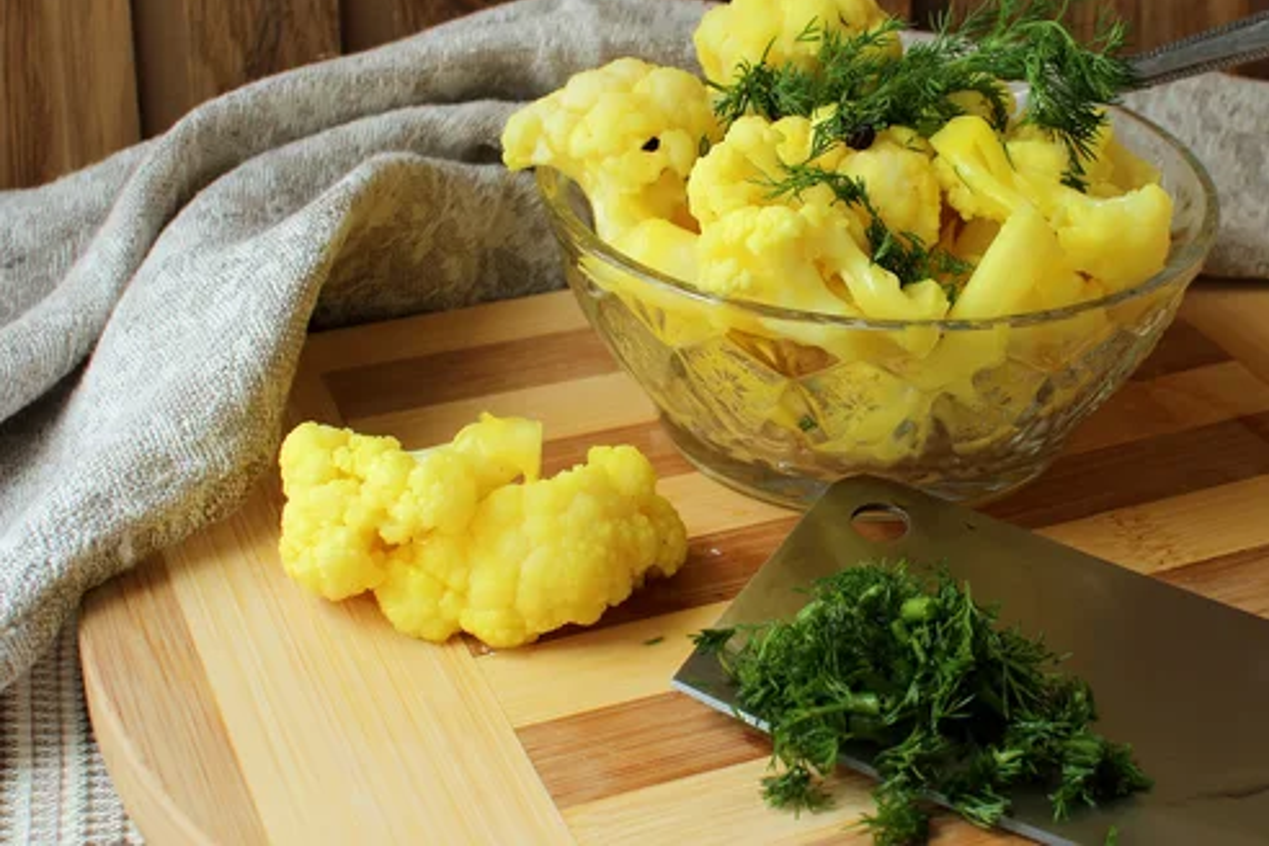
Quick question, how long is the fresh dill sprig at (953, 70)?
Answer: My estimate is 9.0 cm.
What's the real length of the yellow cauliflower floret at (470, 530), longest dimension?
Answer: My estimate is 8.2 cm.
At what distance from the camera does the clear glass bowl at (878, 367) appear?
Answer: Roughly 68.0 cm from the viewpoint.
